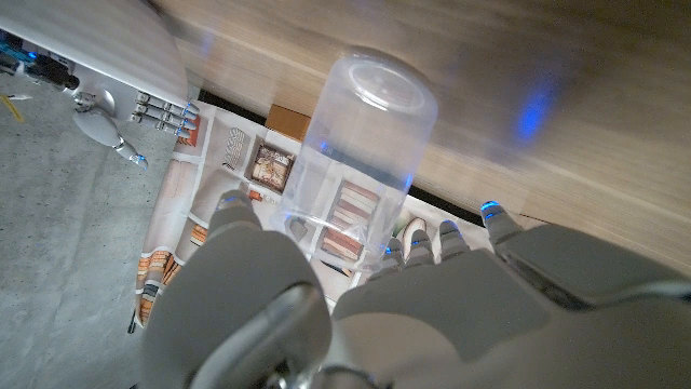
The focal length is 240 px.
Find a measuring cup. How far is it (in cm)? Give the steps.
Location: (362, 141)
Opposite edges: (303, 142), (409, 185)
Span in pixels = sqrt((409 - 303)^2 + (185 - 142)^2) = 114 px
Physical span ≈ 6.8 cm
Distance from the camera = focal length * physical span / span in pixels = 240 * 6.8 / 114 = 14.3 cm
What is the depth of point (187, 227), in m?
0.898
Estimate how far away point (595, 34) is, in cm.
6.1
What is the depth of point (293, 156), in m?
0.792
